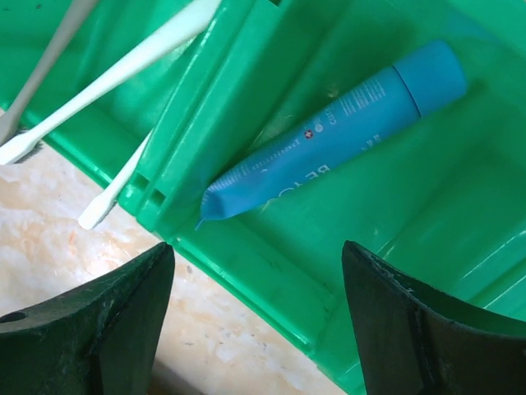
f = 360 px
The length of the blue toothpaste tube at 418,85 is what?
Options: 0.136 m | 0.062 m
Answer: 0.136 m
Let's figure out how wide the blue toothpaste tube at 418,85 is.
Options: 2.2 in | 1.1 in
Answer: 1.1 in
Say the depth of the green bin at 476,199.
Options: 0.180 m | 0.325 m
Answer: 0.180 m
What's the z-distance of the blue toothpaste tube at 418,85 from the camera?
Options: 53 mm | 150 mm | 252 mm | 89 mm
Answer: 150 mm
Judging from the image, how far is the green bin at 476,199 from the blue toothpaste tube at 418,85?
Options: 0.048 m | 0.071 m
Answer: 0.071 m
